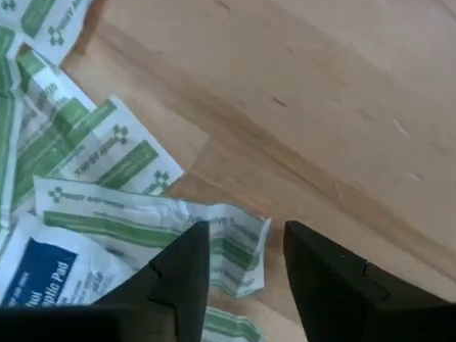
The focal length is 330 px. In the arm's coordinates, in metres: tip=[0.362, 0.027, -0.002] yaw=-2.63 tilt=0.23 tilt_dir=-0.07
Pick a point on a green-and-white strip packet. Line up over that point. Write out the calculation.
Green-and-white strip packet: at (107, 160)
Going straight down, the gripper lands at: (253, 228)
Error right in the image ≈ -0.049 m
Error up in the image ≈ 0.023 m
Image right, in the arm's axes = (cos(yaw), sin(yaw)) = (cos(-2.63), sin(-2.63)) = (-0.872, -0.490)
Image up, in the arm's axes = (-sin(yaw), cos(yaw)) = (0.490, -0.872)
Move = error right × image right + error up × image up = -0.049 × (-0.872, -0.490) + 0.023 × (0.490, -0.872) = (0.054, 0.004) m
Target = tip + move = (0.362, 0.027) + (0.054, 0.004) = (0.416, 0.031) m
Length of the move = √(0.054² + 0.004²) = 0.054 m
Lined up before moving (within 0.02 m)? 0.054 ≥ 0.02, so no
